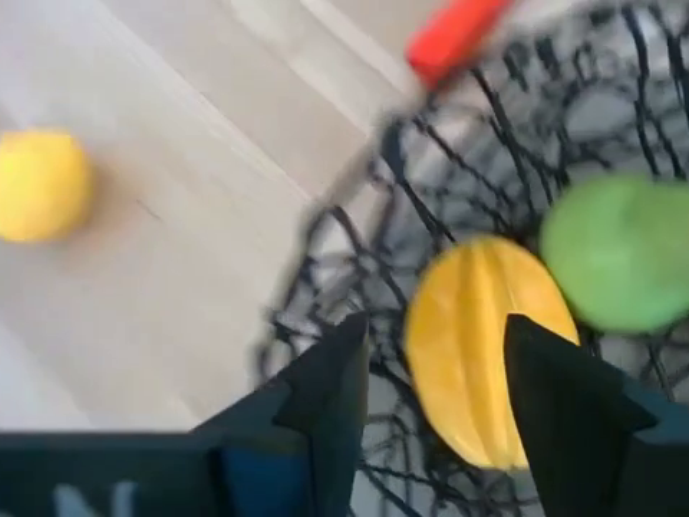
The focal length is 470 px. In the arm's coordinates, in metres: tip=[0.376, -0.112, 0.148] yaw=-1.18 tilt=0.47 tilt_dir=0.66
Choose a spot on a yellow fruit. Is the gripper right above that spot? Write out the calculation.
Yellow fruit: pixel (485, 345)
Where the gripper would land: (443, 323)
Offset right in the image ≈ 0.016 m
Offset up in the image ≈ -0.009 m
Image right, in the arm's axes = (cos(yaw), sin(yaw)) = (cos(-1.18), sin(-1.18)) = (0.381, -0.925)
Image up, in the arm's axes = (-sin(yaw), cos(yaw)) = (0.925, 0.381)
Move = offset right · image right + offset up · image up = 0.016 · (0.381, -0.925) + (-0.009) · (0.925, 0.381) = (-0.002, -0.018) m
Goal = tip + move = (0.376, -0.112) + (-0.002, -0.018) = (0.374, -0.130) m
Length of the move = √((-0.002)² + (-0.018)²) = 0.018 m
Lined up (within 0.02 m)? 0.018 < 0.02, so yes
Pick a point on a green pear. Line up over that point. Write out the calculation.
Green pear: pixel (645, 247)
Where the gripper would land: (443, 323)
Offset right in the image ≈ 0.078 m
Offset up in the image ≈ 0.029 m
Image right, in the arm's axes = (cos(yaw), sin(yaw)) = (cos(-1.18), sin(-1.18)) = (0.381, -0.925)
Image up, in the arm's axes = (-sin(yaw), cos(yaw)) = (0.925, 0.381)
Move = offset right · image right + offset up · image up = 0.078 · (0.381, -0.925) + 0.029 · (0.925, 0.381) = (0.057, -0.061) m
Goal = tip + move = (0.376, -0.112) + (0.057, -0.061) = (0.433, -0.173) m
Length of the move = √(0.057² + (-0.061)²) = 0.083 m
Lined up before the move (within 0.02 m)? 0.083 ≥ 0.02, so no
